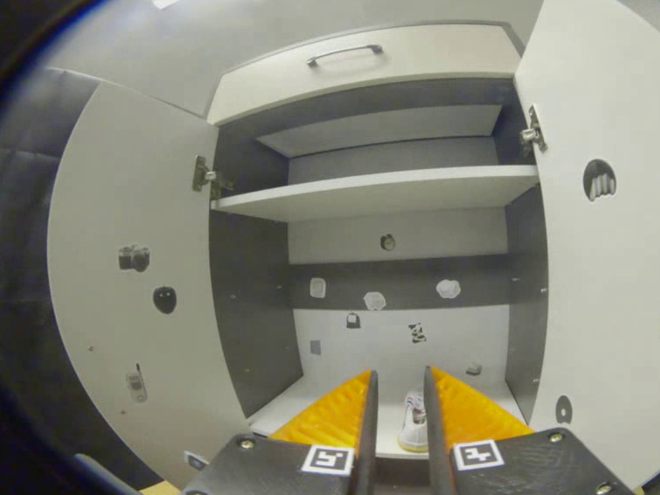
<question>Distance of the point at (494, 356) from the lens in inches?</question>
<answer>~18.3 inches</answer>
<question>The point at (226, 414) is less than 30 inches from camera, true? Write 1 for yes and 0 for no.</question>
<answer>1</answer>
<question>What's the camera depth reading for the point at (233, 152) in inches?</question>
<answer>~17.3 inches</answer>
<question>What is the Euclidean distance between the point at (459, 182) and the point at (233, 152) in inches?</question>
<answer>~14.4 inches</answer>
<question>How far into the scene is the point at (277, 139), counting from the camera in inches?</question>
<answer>~19.5 inches</answer>
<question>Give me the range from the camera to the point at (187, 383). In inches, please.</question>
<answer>~12.1 inches</answer>
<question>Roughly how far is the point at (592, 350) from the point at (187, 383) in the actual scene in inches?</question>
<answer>~17.5 inches</answer>
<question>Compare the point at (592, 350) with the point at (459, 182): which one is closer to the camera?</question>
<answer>the point at (592, 350)</answer>
